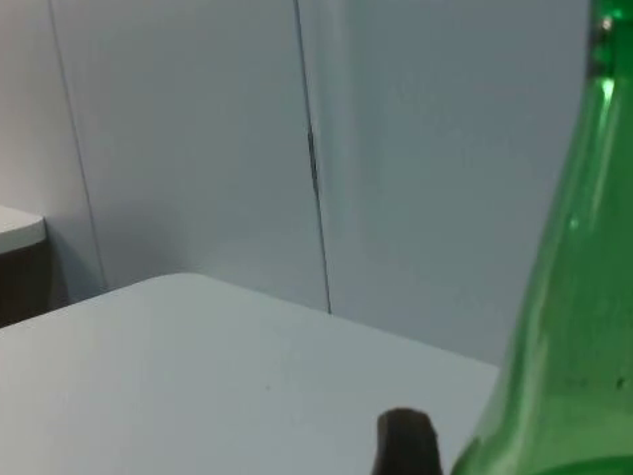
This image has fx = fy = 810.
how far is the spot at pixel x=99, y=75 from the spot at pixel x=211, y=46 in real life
It comes to 0.195 meters.
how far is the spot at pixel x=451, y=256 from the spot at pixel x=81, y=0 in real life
It comes to 0.471 meters.
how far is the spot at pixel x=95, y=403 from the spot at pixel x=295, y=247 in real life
It comes to 0.193 meters.
